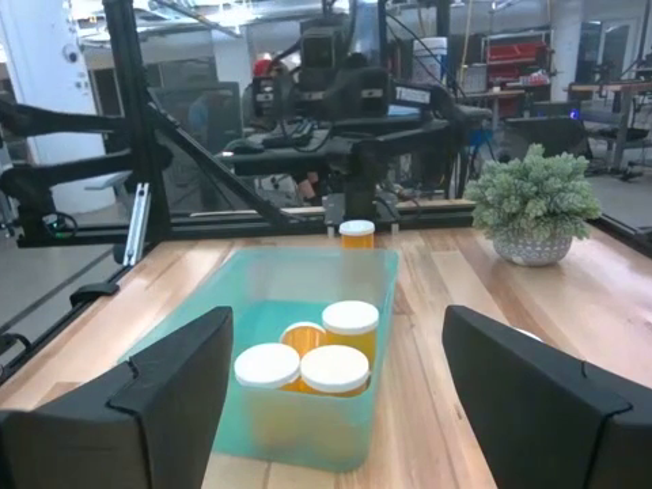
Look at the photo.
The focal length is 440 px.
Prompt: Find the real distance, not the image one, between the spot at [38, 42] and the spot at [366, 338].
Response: Around 3788 millimetres.

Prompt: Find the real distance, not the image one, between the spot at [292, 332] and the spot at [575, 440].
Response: Around 312 millimetres.

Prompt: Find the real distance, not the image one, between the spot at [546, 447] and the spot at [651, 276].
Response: Around 587 millimetres.

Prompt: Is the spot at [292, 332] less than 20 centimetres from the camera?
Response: No

